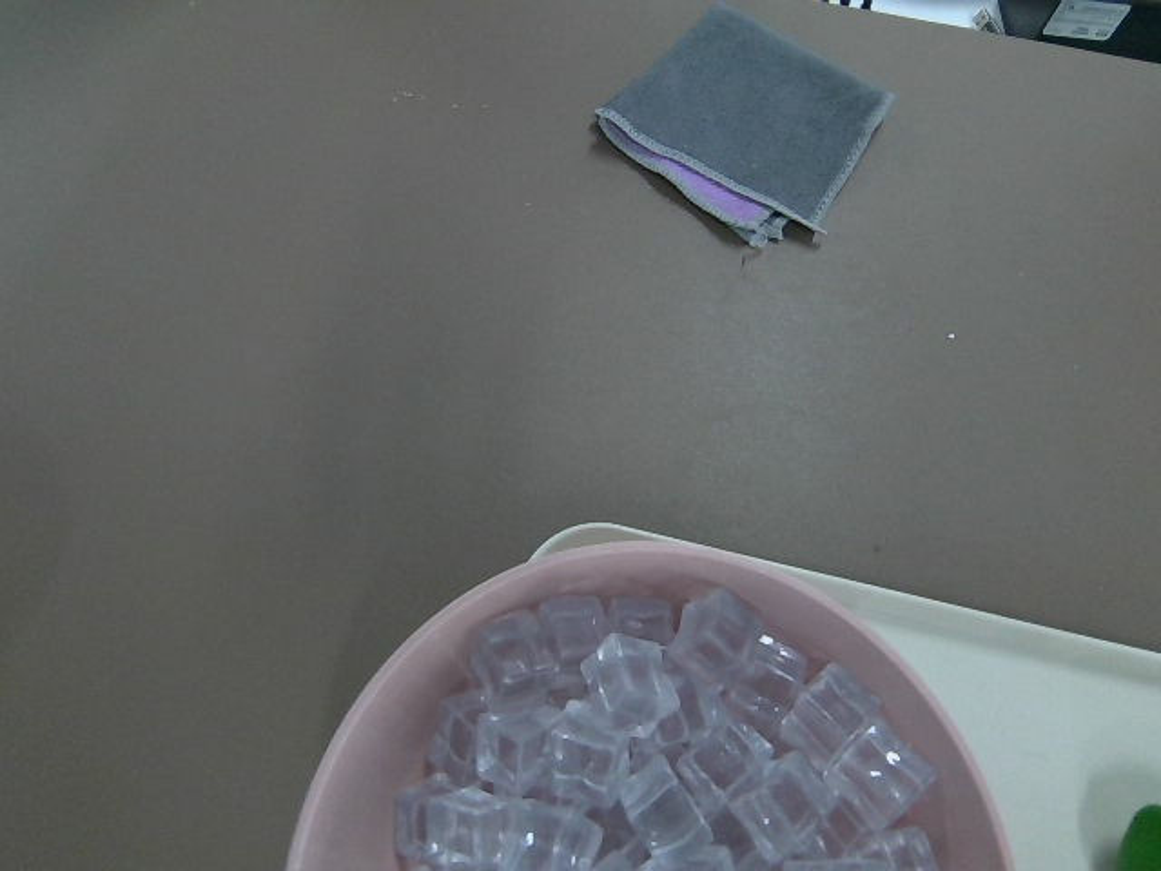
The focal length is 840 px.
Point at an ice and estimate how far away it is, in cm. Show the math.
Location: (837, 706)
Opposite edges: (795, 749), (858, 681)
Size in the image = √((858 − 795)² + (749 − 681)²) = 93 px
Physical size ≈ 3.0 cm
Depth = focal length × physical size / size in the image = 840 × 3.0 / 93 = 27.1 cm
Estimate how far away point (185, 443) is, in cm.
37.8
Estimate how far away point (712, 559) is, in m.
0.272
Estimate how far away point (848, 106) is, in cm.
46.3
